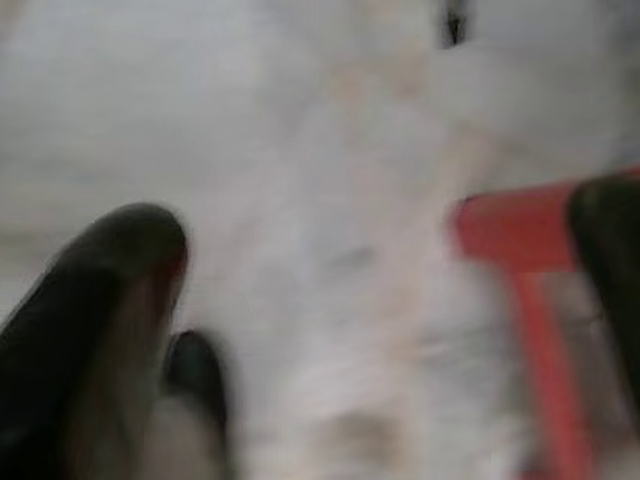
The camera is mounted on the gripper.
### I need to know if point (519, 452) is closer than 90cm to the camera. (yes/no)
Yes

